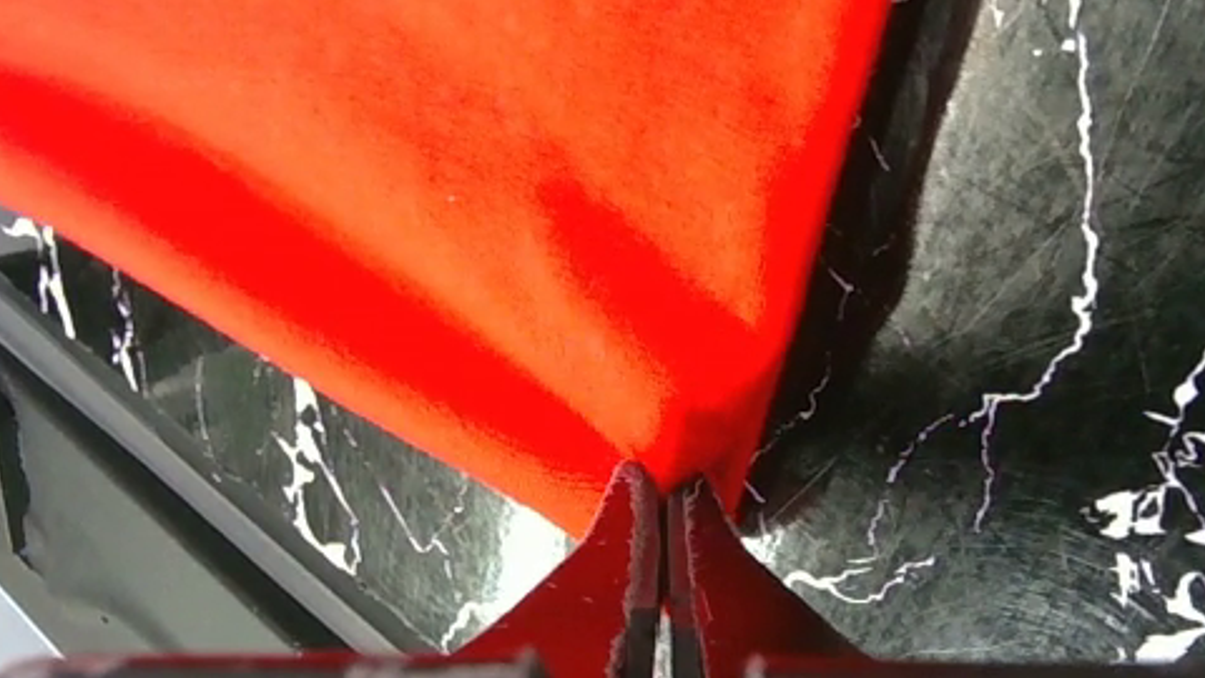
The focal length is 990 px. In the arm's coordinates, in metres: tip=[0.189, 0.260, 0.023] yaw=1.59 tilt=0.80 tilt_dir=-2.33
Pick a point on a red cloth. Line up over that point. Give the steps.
Red cloth: at (445, 64)
Going straight down, the gripper lands at: (693, 471)
Offset right in the image ~ -0.046 m
Offset up in the image ~ 0.061 m
Image right, in the arm's axes = (cos(yaw), sin(yaw)) = (cos(1.59), sin(1.59)) = (-0.019, 1.000)
Image up, in the arm's axes = (-sin(yaw), cos(yaw)) = (-1.000, -0.019)
Move = offset right * image right + offset up * image up = -0.046 * (-0.019, 1.000) + 0.061 * (-1.000, -0.019) = (-0.060, -0.047) m
Goal = tip + move = (0.189, 0.260) + (-0.060, -0.047) = (0.129, 0.213) m
Length of the move = sqrt((-0.060)**2 + (-0.047)**2) = 0.076 m
Already lined up (within 0.02 m)? 0.076 >= 0.02, so no
